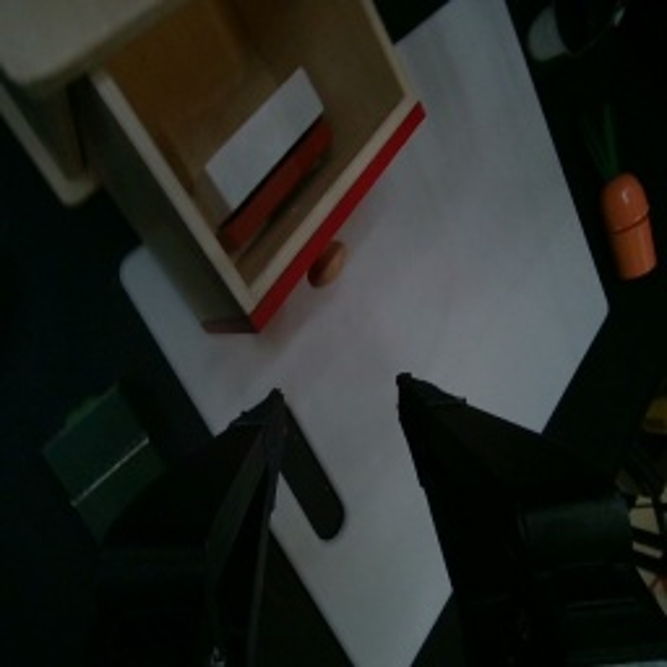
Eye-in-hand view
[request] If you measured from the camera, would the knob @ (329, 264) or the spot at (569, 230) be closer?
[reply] the knob @ (329, 264)
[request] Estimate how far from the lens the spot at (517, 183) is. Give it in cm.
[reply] 35.7 centimeters
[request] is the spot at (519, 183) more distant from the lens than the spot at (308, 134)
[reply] yes
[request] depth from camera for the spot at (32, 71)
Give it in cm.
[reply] 11.1 centimeters
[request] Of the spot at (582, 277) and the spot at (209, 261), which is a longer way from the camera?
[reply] the spot at (582, 277)
